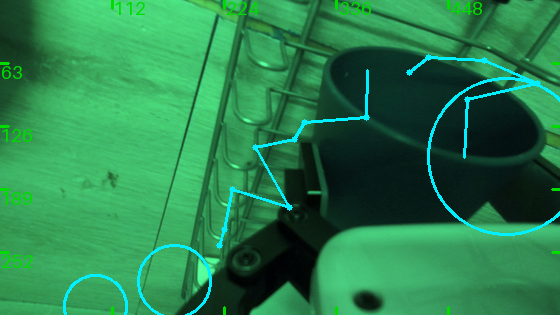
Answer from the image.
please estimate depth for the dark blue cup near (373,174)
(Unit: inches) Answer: ~4.5 inches
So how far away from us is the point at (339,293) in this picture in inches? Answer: ~2.6 inches
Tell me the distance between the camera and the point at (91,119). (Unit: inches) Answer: ~7.8 inches
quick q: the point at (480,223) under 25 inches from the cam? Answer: yes
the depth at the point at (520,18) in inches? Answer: ~7.2 inches
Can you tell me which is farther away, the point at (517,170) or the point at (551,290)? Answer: the point at (517,170)
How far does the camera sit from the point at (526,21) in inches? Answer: ~7.3 inches
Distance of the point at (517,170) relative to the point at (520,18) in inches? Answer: ~5.1 inches
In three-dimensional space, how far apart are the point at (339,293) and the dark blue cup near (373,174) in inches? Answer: ~2.2 inches
